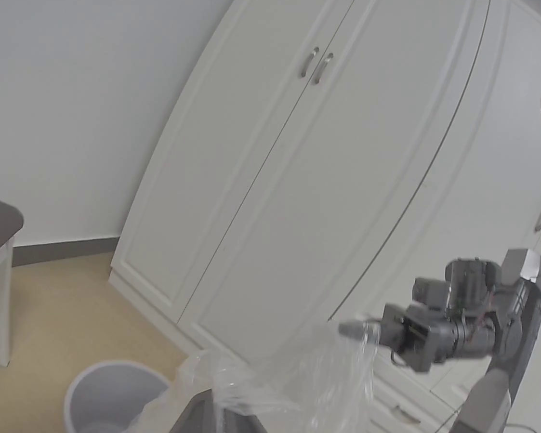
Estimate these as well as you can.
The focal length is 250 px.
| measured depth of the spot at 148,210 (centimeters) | 84.4 |
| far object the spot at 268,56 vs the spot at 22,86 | spot at 268,56 |
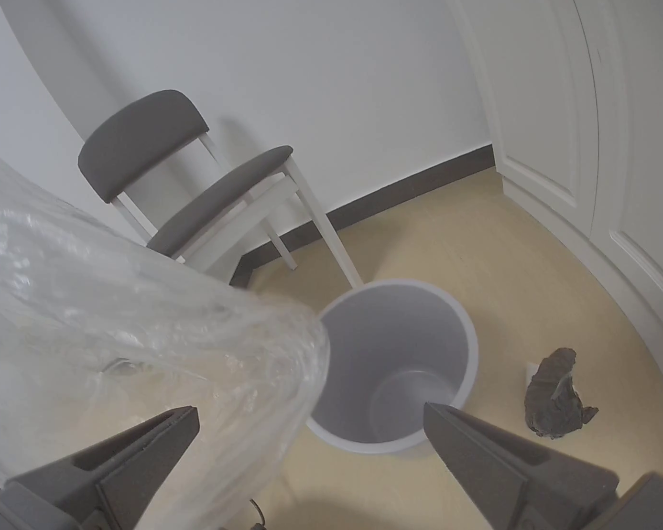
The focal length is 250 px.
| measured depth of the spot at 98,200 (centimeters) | 61.5 |
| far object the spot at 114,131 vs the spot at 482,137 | spot at 482,137 |
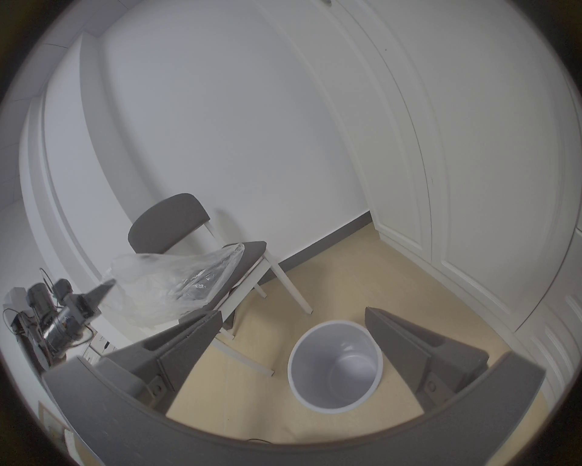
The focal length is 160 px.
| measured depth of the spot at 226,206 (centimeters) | 87.2 |
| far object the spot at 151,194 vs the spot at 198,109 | spot at 151,194 |
